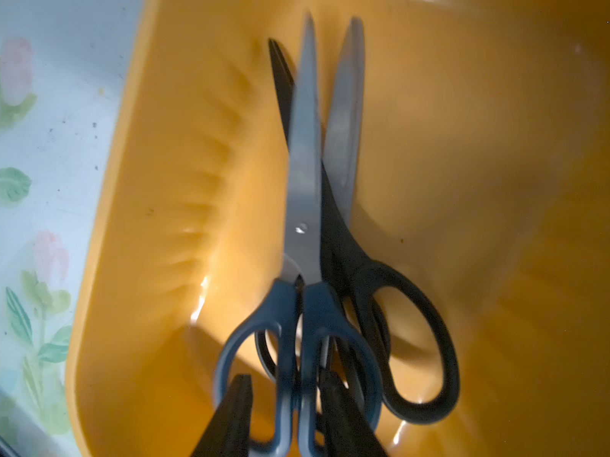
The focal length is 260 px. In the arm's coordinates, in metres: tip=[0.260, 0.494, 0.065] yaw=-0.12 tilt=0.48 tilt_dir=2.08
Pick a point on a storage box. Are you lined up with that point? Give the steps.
Storage box: pixel (187, 198)
Going straight down, the gripper lands at: (281, 383)
Gap right in the picture ≈ -0.053 m
Gap up in the picture ≈ 0.065 m
Picture right, in the arm's axes = (cos(yaw), sin(yaw)) = (cos(-0.12), sin(-0.12)) = (0.993, -0.120)
Picture up, in the arm's axes = (-sin(yaw), cos(yaw)) = (0.120, 0.993)
Move = gap right · picture right + gap up · picture up = -0.053 · (0.993, -0.120) + 0.065 · (0.120, 0.993) = (-0.045, 0.071) m
New position = tip + move = (0.260, 0.494) + (-0.045, 0.071) = (0.215, 0.565) m
Distance to move = √((-0.045)² + 0.071²) = 0.084 m
Lined up (within 0.02 m)? 0.084 ≥ 0.02, so no
